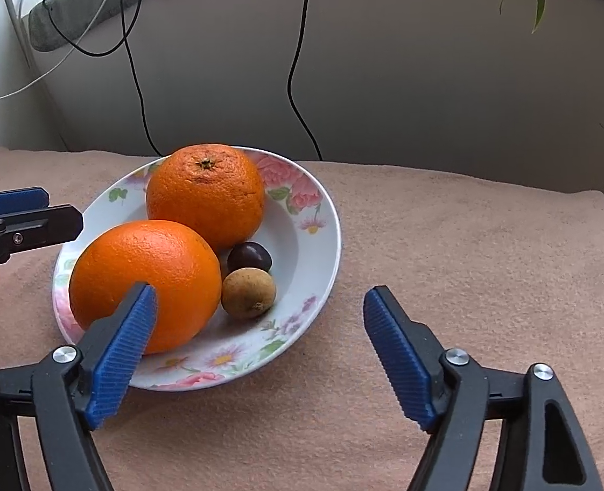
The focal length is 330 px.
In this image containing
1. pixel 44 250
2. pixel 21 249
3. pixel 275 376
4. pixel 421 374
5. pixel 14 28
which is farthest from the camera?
pixel 14 28

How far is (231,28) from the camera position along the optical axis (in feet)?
1.001

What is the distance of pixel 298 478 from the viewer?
12.5 cm

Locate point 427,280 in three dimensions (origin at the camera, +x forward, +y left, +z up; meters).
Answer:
(0.190, -0.076, -0.022)

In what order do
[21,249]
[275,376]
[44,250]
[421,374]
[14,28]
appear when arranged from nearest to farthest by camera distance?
[421,374] → [21,249] → [275,376] → [44,250] → [14,28]

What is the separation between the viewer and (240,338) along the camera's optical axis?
155mm

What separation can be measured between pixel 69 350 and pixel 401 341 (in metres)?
0.087

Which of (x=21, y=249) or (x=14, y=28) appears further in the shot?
(x=14, y=28)

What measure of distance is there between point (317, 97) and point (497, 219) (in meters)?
0.244

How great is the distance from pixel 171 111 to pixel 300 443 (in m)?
0.420

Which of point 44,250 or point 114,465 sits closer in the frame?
point 114,465

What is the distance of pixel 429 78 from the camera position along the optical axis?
31.3cm

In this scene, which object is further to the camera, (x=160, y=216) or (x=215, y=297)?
(x=160, y=216)

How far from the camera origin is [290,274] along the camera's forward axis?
0.180 meters

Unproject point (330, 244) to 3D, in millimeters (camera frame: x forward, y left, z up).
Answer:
(175, -15, 0)

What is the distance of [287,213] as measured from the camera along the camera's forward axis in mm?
206

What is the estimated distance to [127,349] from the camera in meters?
0.081

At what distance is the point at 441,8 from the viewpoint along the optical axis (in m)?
0.251

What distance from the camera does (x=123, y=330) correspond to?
8.0 cm

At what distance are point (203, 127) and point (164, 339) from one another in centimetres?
35.3

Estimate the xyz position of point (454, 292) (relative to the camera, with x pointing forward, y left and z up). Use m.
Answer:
(0.183, -0.092, -0.030)

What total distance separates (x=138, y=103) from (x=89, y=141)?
0.575ft

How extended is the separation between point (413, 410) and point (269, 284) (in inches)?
4.01
